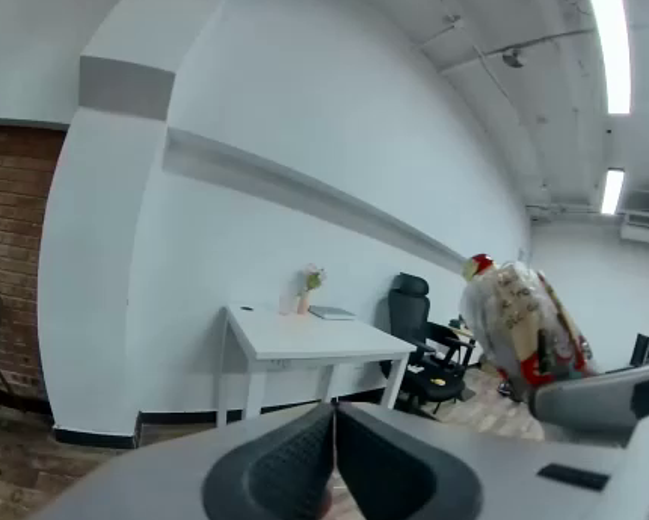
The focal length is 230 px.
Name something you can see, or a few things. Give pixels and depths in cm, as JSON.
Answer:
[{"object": "umbrella", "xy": [522, 325], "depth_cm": 12.1}, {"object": "table", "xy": [313, 337], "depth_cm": 89.9}]

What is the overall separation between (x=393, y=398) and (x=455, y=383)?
27.08 inches

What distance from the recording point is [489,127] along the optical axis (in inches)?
92.10

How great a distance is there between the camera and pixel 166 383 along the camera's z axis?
38.44 inches

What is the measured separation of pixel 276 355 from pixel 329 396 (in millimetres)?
1062

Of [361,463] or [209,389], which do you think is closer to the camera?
[361,463]

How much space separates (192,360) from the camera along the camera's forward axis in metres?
1.054

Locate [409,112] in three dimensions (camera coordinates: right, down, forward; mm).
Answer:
(665, -1188, 1619)

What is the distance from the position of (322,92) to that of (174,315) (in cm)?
146.8

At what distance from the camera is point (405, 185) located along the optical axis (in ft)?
5.274

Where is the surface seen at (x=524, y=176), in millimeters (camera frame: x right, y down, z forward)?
(3186, -1443, 2901)

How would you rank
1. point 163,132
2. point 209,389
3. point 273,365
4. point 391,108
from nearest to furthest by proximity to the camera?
point 273,365 < point 163,132 < point 209,389 < point 391,108

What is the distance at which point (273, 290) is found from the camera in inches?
50.73

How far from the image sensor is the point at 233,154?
3.515ft

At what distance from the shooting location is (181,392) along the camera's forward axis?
1016mm

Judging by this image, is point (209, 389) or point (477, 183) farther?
point (477, 183)

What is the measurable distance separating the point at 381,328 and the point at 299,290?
32.60 inches

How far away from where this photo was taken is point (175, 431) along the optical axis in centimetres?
93.0
